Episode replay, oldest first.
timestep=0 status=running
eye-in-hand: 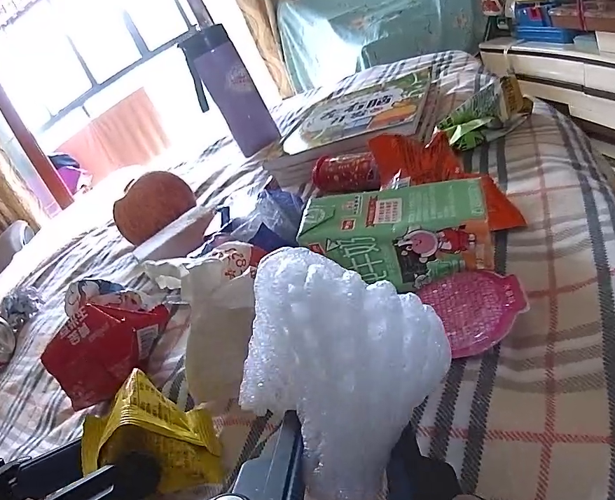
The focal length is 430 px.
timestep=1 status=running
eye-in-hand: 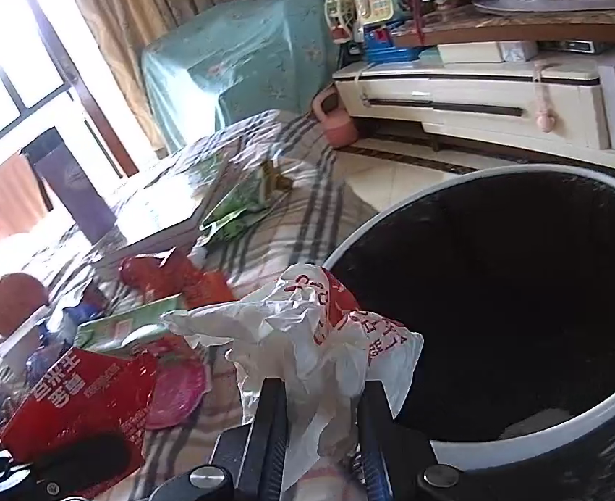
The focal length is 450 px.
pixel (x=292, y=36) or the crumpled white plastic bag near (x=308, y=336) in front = crumpled white plastic bag near (x=308, y=336)
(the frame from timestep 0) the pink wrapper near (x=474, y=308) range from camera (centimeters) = 16.8
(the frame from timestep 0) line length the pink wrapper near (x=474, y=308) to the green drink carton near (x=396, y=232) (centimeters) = 4.6
